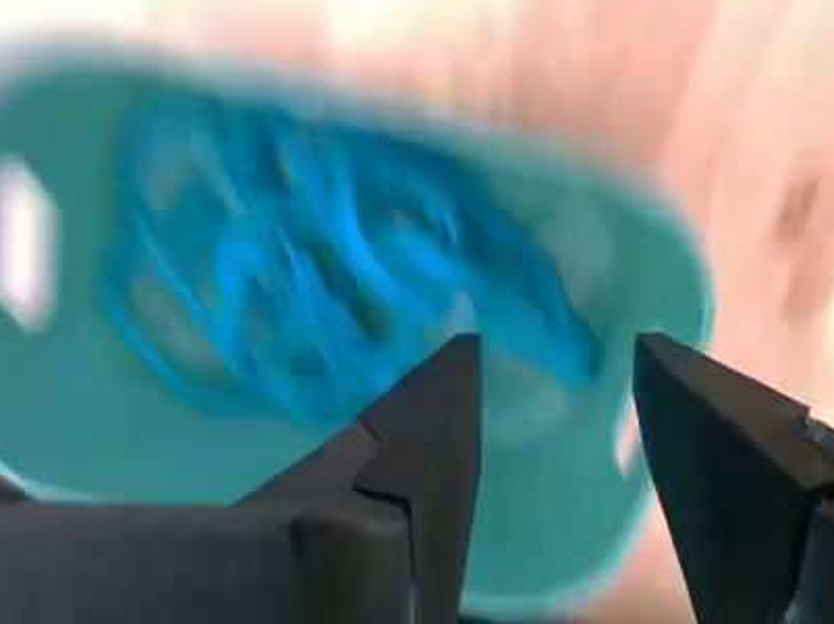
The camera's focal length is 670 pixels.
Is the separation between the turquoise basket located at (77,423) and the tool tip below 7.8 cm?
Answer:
No.
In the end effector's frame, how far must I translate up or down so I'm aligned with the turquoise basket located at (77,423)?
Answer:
3.8 cm down.
